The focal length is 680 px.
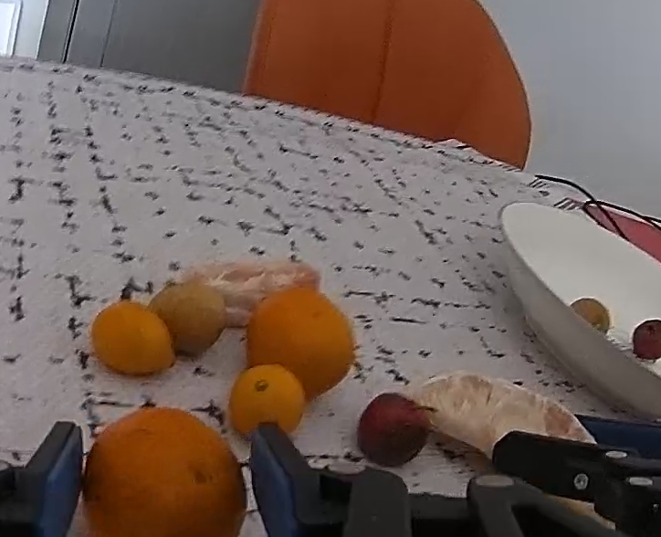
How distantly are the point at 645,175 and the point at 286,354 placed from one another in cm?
106.0

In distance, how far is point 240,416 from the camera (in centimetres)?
20.5

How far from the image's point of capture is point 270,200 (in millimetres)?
368

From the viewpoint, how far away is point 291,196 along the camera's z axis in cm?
39.2

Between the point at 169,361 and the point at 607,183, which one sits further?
the point at 607,183

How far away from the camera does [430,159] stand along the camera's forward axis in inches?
23.01

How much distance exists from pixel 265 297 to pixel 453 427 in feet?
0.285

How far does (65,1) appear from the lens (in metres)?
1.482

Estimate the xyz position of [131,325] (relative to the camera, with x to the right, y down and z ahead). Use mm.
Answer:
(-63, 18, 211)

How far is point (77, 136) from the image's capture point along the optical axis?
0.360 m

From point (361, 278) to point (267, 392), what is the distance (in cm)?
13.9

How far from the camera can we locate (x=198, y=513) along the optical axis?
5.03 inches

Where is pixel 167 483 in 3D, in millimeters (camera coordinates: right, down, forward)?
(-31, 43, 127)

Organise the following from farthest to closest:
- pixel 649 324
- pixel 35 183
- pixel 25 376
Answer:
1. pixel 649 324
2. pixel 35 183
3. pixel 25 376

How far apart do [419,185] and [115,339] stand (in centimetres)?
32.6

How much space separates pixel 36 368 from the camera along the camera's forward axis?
19.9cm

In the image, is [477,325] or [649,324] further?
[649,324]

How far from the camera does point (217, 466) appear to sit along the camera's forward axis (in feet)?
0.440

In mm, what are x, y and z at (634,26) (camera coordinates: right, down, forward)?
(582, -430, 1110)

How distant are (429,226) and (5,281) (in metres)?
0.275

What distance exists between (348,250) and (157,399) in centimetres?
16.4

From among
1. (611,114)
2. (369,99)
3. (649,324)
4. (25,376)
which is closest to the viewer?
(25,376)

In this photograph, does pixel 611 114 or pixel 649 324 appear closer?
pixel 649 324
